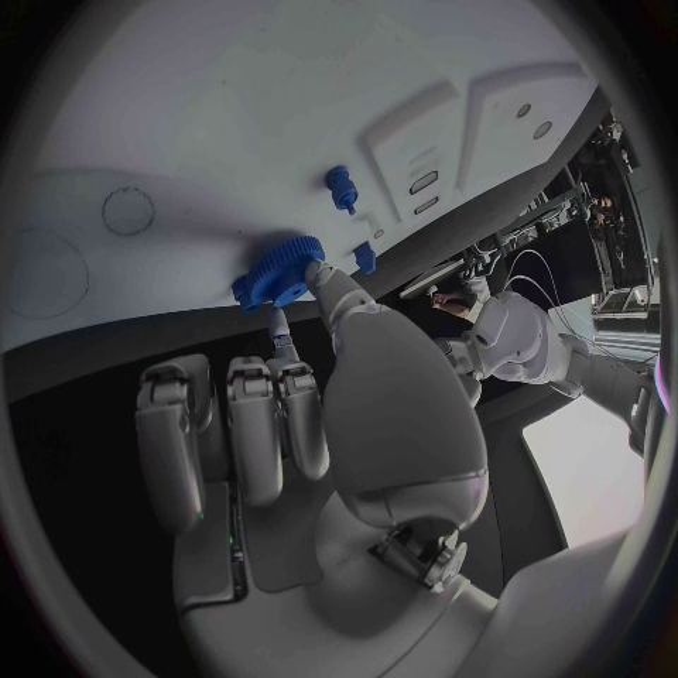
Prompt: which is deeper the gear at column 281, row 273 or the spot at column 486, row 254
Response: spot at column 486, row 254

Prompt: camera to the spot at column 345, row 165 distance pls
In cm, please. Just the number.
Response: 8.2

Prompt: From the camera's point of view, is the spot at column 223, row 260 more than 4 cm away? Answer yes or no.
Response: Yes.

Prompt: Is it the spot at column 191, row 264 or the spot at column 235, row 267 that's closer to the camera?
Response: spot at column 191, row 264

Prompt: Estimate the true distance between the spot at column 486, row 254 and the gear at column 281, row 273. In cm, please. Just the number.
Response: 131.3

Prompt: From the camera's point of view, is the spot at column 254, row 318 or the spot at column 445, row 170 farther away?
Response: spot at column 254, row 318

